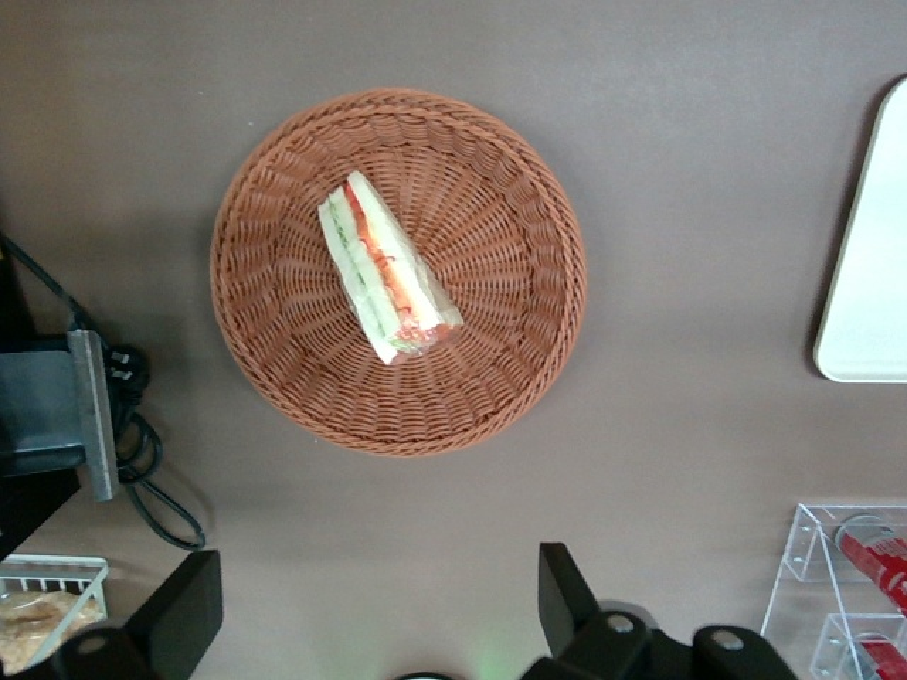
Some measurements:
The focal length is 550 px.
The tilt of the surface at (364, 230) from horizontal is 46 degrees.
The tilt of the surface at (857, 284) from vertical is 90 degrees.
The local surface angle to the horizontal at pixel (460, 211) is 9 degrees.
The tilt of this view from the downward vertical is 19 degrees.
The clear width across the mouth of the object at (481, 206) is 0.275 m.
